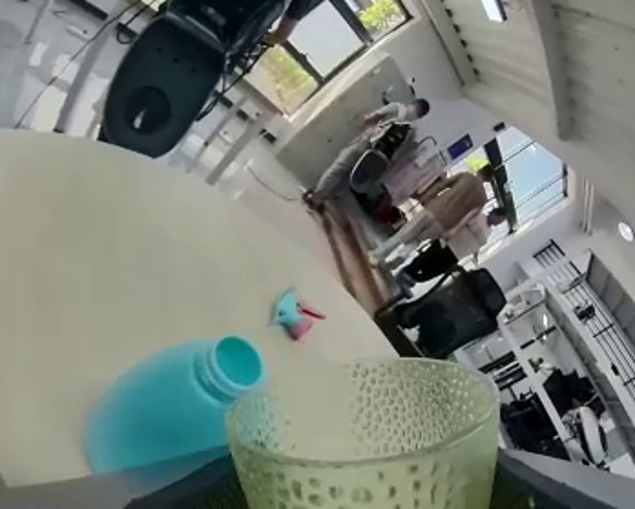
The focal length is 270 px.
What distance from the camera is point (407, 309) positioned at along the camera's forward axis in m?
1.64

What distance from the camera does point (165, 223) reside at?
31.3 centimetres

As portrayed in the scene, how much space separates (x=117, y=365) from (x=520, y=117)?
13.372ft

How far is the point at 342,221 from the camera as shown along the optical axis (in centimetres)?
362.9

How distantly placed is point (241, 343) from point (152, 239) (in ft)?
0.78

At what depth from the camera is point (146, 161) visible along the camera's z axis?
356 mm

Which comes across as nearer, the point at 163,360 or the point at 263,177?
the point at 163,360

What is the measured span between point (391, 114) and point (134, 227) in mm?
3638

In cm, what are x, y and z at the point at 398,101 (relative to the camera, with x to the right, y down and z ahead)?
(95.5, -199.1, 331.8)

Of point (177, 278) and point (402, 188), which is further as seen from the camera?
point (402, 188)

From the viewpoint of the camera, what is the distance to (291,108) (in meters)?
4.06

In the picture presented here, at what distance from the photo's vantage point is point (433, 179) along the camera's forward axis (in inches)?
181.30

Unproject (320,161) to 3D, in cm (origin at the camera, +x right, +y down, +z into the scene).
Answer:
(1.8, -127.4, 381.3)

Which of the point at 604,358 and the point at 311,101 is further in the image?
the point at 311,101

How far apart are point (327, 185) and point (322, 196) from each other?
5.93 inches

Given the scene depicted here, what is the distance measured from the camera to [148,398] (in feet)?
0.31

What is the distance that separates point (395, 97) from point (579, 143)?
2.18m

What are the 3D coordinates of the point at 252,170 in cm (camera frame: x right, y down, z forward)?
(-70.9, -91.9, 306.3)

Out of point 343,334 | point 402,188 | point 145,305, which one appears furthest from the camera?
point 402,188

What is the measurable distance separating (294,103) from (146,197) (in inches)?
168.34

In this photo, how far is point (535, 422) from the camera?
159.3cm

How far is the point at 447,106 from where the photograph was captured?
12.757ft

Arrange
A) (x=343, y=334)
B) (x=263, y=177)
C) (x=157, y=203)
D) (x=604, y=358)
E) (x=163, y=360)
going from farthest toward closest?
(x=263, y=177), (x=604, y=358), (x=343, y=334), (x=157, y=203), (x=163, y=360)
